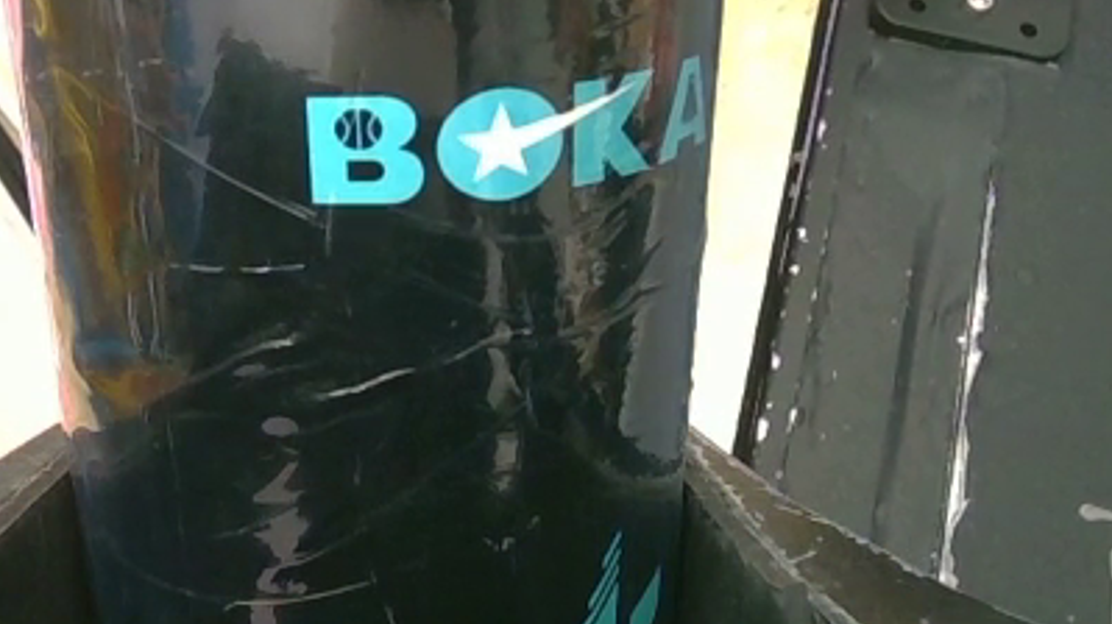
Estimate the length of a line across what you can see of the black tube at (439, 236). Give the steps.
True size ≈ 5.6 cm
Endpoints: (45, 236), (700, 236)
Apparent size = 700 − 45 = 655 px
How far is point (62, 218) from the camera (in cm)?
9.0
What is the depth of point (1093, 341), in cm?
35.3
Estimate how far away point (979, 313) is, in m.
0.359
